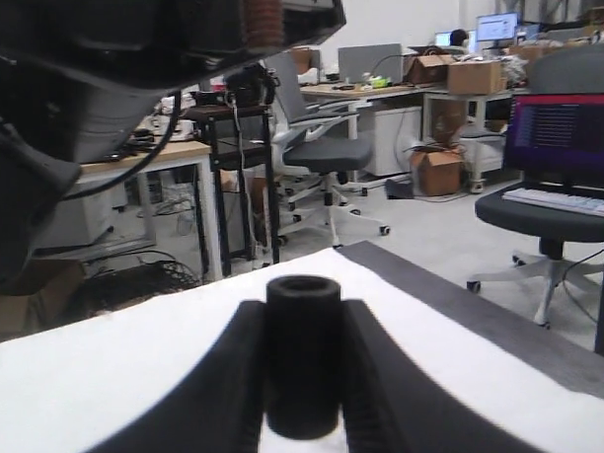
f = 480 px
Input: Identify the one closer to the camera: the spot at (406, 67) or the spot at (254, 380). Answer in a sentence.
Output: Of the spot at (406, 67) and the spot at (254, 380), the lower depth value goes to the spot at (254, 380).
Input: How far are the black sleeve at (303, 369) and the spot at (436, 437) from each other, in m? Answer in a sentence.
Output: The black sleeve at (303, 369) and the spot at (436, 437) are 0.04 meters apart.
Input: Find the distance between the spot at (208, 102) and the camera. Answer in m. Answer in a sentence.
Output: The distance between the camera and the spot at (208, 102) comes out to 2.13 meters.
Input: Between the black sleeve at (303, 369) and the spot at (265, 279), how much farther out is the latter, in m? Answer in a sentence.
Output: The camera's distance to the spot at (265, 279) is greater than its distance to the black sleeve at (303, 369) by 0.61 meters.
